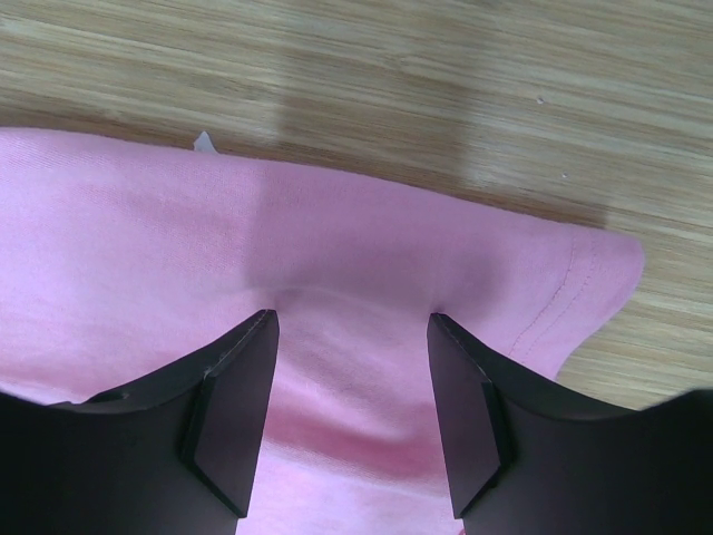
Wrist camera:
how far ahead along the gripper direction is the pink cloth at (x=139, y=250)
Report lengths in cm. 1.9
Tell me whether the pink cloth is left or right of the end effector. left
